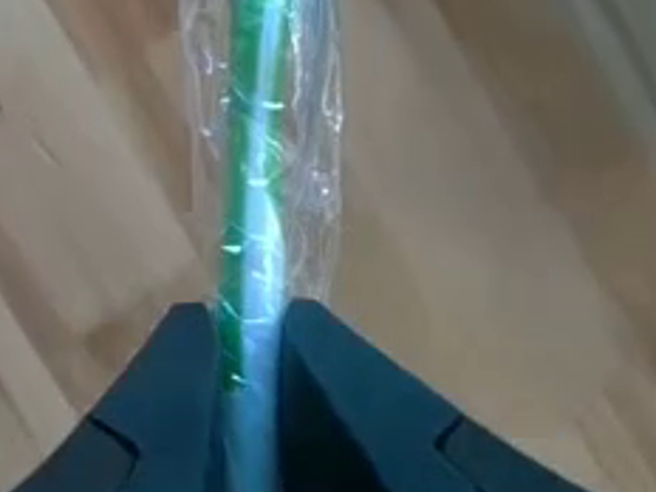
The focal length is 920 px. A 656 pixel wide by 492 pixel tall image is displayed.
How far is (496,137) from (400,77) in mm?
31

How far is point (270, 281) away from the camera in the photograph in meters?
0.095

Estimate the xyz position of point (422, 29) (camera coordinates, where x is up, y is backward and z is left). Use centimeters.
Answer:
(5.6, -24.2, -2.4)

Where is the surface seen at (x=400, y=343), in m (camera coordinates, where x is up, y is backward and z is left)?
(-0.024, -0.236, -0.017)

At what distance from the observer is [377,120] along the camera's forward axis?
236 mm

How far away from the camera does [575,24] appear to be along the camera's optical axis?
260 millimetres

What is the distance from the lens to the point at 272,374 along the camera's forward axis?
0.096 meters

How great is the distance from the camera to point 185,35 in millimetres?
215

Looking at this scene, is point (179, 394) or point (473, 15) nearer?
point (179, 394)

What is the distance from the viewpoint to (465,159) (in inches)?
9.66

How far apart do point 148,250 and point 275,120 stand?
11.9 centimetres

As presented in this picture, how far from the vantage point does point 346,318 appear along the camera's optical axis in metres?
0.231

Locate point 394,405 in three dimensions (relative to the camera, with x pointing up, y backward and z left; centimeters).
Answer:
(-1.3, -8.0, -0.5)

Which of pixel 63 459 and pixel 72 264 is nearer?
pixel 63 459

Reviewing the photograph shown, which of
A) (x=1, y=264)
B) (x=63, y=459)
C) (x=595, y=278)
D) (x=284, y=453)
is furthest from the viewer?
(x=595, y=278)

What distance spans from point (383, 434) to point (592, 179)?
200mm

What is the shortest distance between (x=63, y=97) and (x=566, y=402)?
0.151 metres

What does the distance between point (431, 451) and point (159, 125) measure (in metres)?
0.155

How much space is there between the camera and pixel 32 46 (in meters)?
0.201

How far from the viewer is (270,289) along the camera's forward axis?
95 mm

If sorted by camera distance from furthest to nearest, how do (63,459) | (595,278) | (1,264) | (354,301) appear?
(595,278), (354,301), (1,264), (63,459)

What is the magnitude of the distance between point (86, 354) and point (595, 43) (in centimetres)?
16.1

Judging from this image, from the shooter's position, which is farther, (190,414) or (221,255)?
(221,255)
